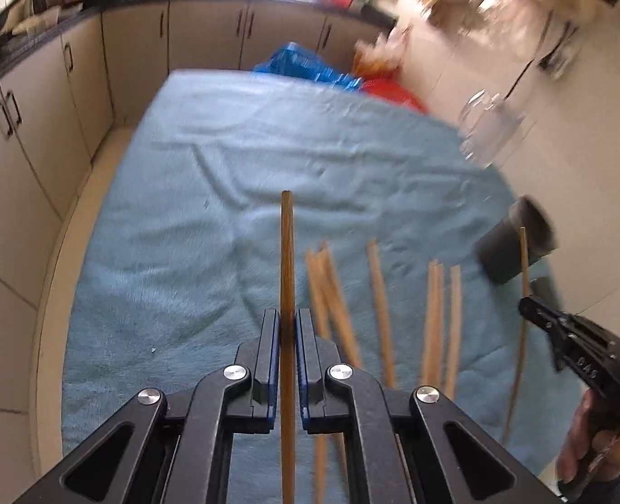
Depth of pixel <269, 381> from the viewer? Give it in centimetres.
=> Around 7.2 centimetres.
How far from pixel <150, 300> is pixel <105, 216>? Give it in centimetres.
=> Around 10.4 centimetres.
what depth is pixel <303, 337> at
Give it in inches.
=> Around 3.8 inches.
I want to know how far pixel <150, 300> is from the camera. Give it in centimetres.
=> Around 19.1 centimetres.
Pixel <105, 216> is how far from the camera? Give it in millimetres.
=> Around 214 millimetres.
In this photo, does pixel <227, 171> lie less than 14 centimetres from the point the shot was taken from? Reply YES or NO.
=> NO.
